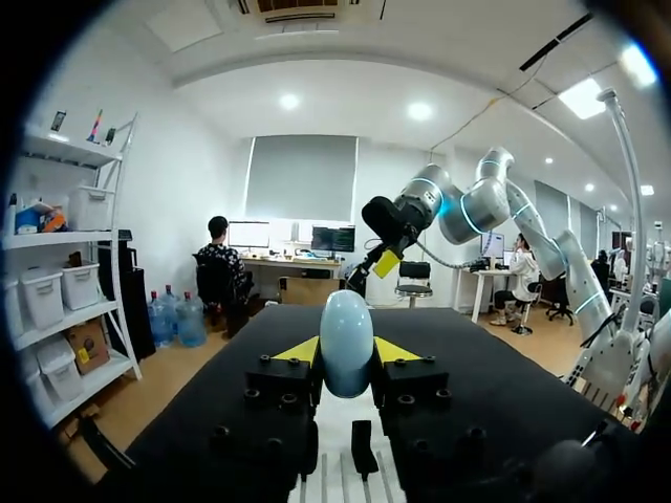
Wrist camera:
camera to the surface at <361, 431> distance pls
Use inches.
7.0in
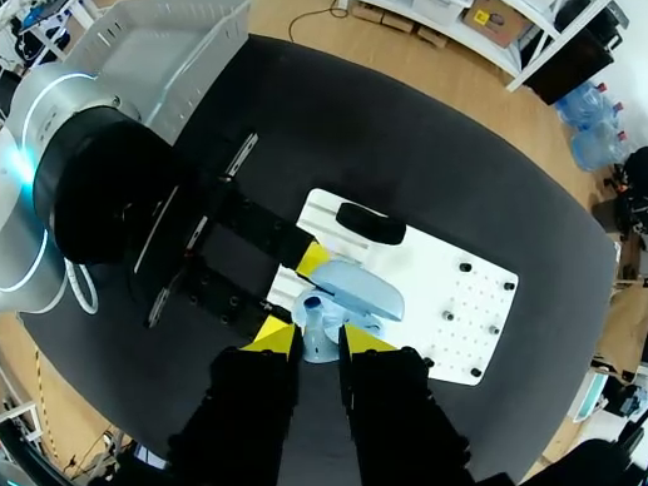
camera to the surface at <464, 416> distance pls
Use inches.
10.9in
